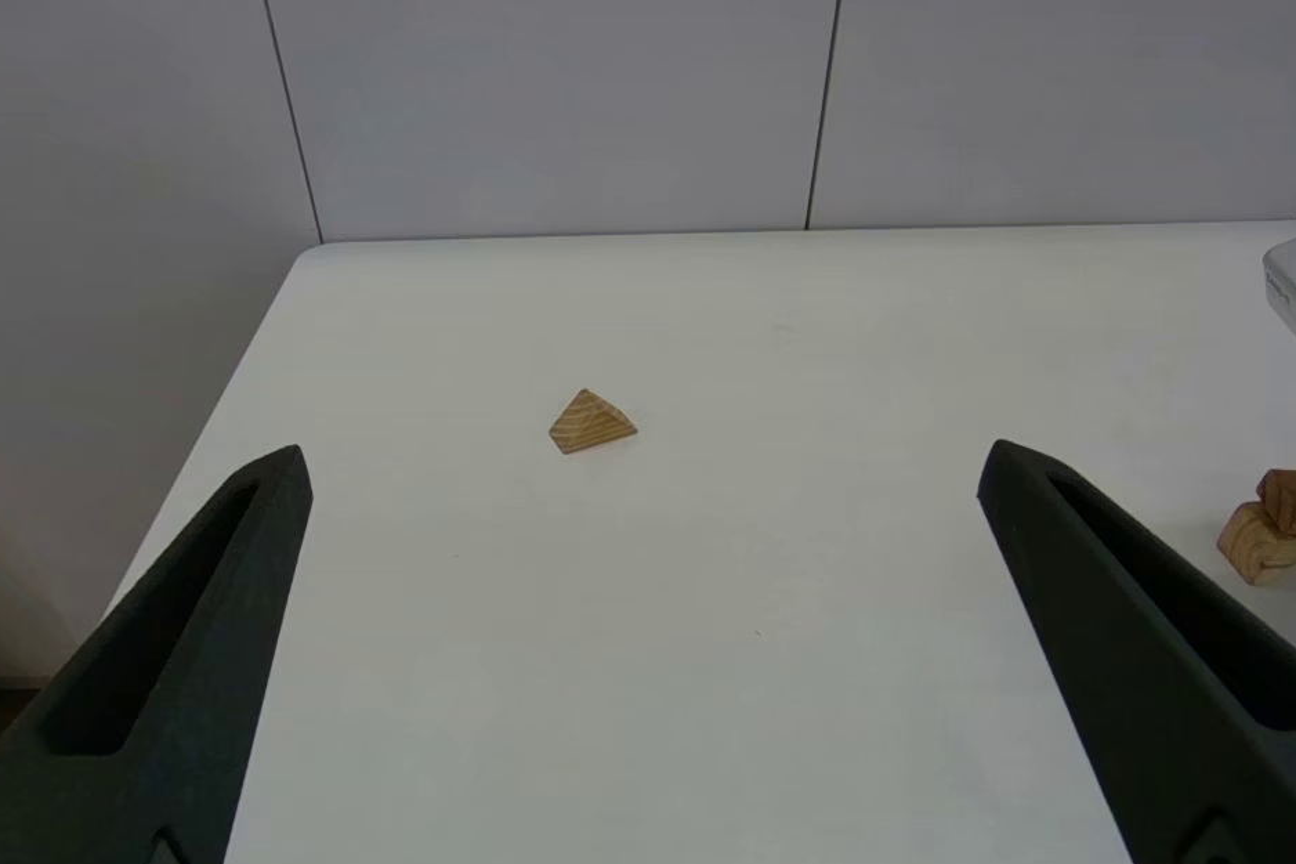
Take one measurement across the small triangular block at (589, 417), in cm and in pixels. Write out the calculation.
Physical span ≈ 4.2 cm
Edge pixels: (550, 429), (617, 409)
Apparent span = √((617 - 550)² + (429 - 409)²) = 70 px
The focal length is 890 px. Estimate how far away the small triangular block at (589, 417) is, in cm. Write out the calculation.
Depth = focal length · physical span / apparent span = 890 · 4.2 / 70 = 53.4 cm
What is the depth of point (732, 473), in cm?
49.8
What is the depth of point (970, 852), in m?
0.332
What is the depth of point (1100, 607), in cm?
9.4
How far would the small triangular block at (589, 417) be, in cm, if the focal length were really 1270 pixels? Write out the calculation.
Depth = focal length · physical span / apparent span = 1270 · 4.2 / 70 = 76.2 cm
